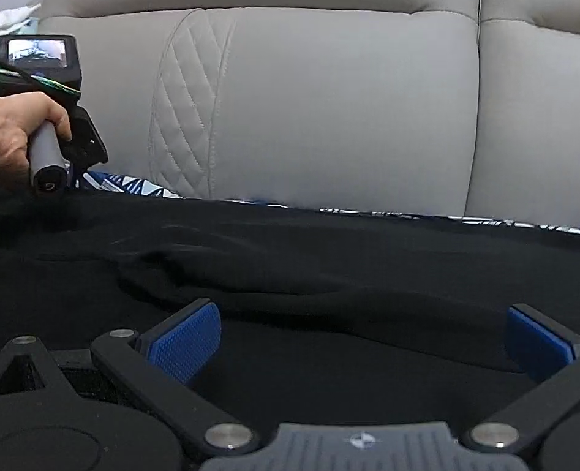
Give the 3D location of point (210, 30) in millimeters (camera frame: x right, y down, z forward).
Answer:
(-102, -244, 513)

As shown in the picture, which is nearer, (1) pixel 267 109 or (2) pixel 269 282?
(2) pixel 269 282

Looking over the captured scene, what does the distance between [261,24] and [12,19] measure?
0.598m

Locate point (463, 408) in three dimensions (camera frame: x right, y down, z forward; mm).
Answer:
(72, 76, 179)

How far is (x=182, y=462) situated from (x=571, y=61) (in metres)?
0.542

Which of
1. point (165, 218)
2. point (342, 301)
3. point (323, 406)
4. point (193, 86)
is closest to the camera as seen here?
point (323, 406)

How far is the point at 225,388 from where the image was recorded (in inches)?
7.66

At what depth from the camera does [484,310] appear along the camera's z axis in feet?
0.731

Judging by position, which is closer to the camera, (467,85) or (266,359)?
(266,359)

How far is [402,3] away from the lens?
0.485 m

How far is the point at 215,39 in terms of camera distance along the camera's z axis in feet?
1.669

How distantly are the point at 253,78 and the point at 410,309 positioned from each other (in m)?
0.359

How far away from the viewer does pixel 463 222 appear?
450 millimetres

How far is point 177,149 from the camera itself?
525 mm

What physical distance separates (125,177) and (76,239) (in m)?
0.264

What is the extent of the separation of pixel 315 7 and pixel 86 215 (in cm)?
35.9

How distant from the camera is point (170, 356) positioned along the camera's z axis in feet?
0.355

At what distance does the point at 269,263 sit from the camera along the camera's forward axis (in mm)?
258

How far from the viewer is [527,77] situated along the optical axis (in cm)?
43.9

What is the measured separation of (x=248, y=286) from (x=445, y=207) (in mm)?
309

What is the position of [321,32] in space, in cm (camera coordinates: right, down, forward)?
(3.1, -23.0, 48.7)

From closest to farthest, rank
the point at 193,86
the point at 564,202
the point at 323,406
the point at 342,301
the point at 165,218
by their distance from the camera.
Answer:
1. the point at 323,406
2. the point at 342,301
3. the point at 165,218
4. the point at 564,202
5. the point at 193,86

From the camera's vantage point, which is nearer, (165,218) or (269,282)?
(269,282)
